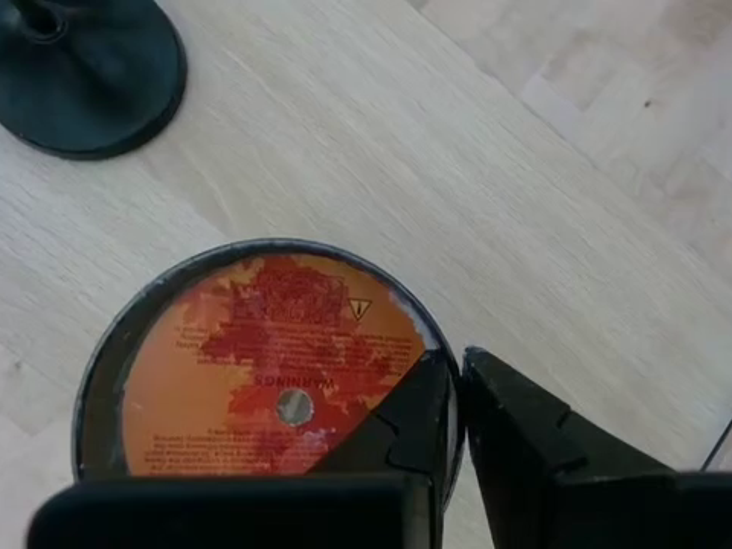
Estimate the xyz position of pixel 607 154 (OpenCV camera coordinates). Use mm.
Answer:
(182, -90, 359)

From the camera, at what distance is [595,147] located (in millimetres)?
358

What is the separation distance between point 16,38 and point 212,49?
0.063 metres

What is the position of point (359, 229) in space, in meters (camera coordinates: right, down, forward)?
(-0.002, -0.017, 0.193)

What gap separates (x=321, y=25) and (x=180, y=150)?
0.074 m

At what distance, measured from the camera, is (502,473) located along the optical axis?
0.076 m

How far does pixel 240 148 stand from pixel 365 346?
0.114 metres

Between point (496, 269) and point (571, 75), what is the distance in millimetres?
246

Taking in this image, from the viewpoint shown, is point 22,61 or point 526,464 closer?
point 526,464

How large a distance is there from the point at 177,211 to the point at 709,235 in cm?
37.5

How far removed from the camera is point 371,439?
66mm

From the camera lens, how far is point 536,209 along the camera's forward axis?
198 mm

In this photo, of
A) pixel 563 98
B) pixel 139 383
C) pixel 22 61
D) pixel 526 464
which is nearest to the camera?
pixel 526 464

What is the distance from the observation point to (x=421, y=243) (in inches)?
7.64

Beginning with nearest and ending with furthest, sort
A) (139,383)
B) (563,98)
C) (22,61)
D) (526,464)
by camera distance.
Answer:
(526,464)
(139,383)
(22,61)
(563,98)

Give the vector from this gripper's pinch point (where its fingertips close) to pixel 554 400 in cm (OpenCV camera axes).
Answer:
(1.1, 0.0, -3.2)

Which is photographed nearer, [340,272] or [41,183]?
[340,272]

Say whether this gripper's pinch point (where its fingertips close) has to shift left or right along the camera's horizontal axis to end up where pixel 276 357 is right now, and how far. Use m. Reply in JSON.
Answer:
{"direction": "left", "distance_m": 0.038}

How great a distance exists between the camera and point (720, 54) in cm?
37.4

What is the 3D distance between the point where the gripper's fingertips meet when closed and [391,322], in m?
0.016

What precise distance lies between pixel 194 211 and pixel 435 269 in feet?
0.307

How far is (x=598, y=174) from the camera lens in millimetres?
202

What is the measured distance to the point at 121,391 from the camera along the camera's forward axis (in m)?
0.107

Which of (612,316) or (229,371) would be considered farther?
(612,316)

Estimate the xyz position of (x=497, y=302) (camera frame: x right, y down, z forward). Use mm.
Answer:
(53, 11, 194)

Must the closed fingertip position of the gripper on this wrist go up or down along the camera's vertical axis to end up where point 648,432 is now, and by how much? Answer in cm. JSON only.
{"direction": "down", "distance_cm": 4.5}

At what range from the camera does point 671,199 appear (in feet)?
1.178
